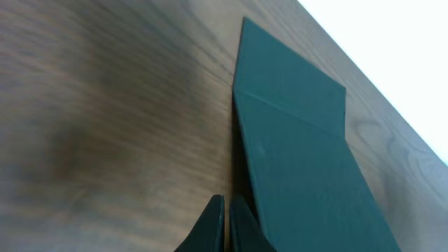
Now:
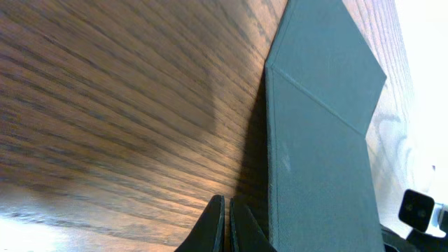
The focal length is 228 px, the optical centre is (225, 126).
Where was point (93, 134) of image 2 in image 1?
[126, 140]
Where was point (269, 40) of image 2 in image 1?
[231, 73]
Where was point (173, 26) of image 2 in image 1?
[166, 73]
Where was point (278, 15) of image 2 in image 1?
[234, 58]
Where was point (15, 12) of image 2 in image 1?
[85, 77]
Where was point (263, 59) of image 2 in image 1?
[230, 86]
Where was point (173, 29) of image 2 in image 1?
[166, 75]
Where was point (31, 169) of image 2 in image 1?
[93, 162]
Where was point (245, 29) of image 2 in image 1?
[212, 69]
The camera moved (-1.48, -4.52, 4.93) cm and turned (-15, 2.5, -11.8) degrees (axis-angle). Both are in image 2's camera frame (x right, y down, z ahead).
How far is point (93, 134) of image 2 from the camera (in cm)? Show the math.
Same point in image 1: (126, 140)
Lens distortion: small
With the camera's turn undone = (126, 140) rotated by (15, -2.5, 11.8) degrees = (116, 57)
Shift in y = 57 − 134 = -77 px
Pixels from centre = 57 − 126 = -69 px
Depth = (focal length × move down − pixels from centre × move ahead) ÷ shift = (228 × (-4.52) − (-69) × 4.93) ÷ (-77) = (-1030.56 − (-340.17)) ÷ (-77) = -690.39 ÷ (-77) = 9.0 cm
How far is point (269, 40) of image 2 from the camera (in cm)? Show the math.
Same point in image 1: (231, 73)
Lens distortion: small
With the camera's turn undone = (231, 73) rotated by (15, -2.5, 11.8) degrees = (240, 7)
Shift in y = 7 − 40 = -33 px
Pixels from centre = 7 − 126 = -119 px
Depth = (focal length × move down − pixels from centre × move ahead) ÷ shift = (228 × (-4.52) − (-119) × 4.93) ÷ (-33) = (-1030.56 − (-586.67)) ÷ (-33) = -443.89 ÷ (-33) = 13.5 cm
